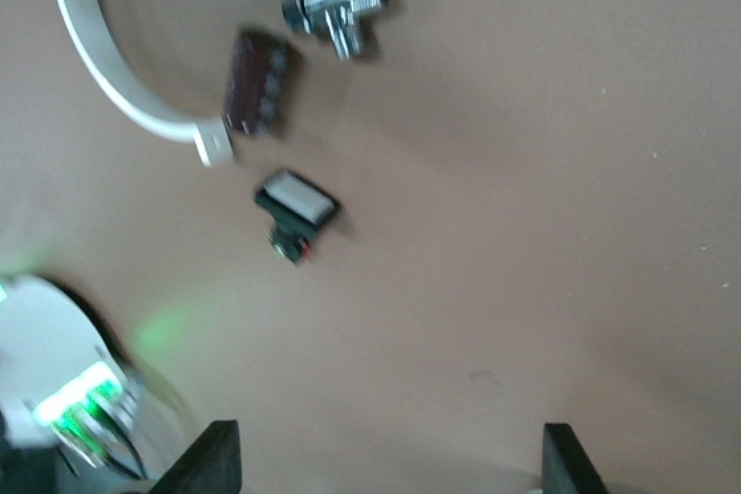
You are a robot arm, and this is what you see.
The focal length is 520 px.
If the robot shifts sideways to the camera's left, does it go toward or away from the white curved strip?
toward

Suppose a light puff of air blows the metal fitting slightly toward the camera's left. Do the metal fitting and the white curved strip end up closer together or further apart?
closer together

